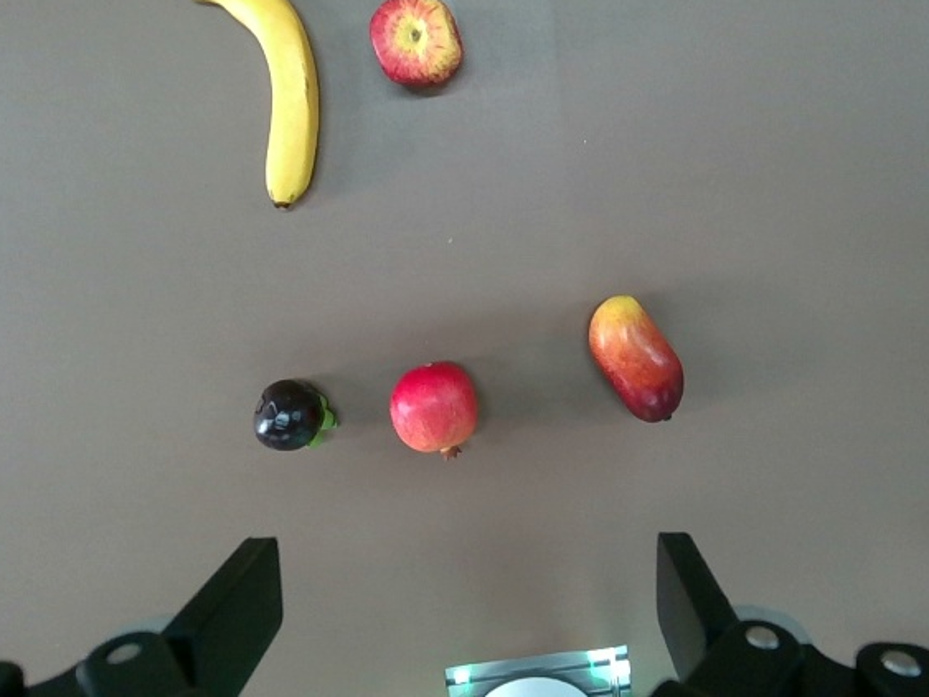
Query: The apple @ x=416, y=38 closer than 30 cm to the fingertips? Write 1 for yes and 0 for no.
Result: 0
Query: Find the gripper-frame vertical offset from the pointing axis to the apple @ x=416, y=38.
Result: 23.8 cm up
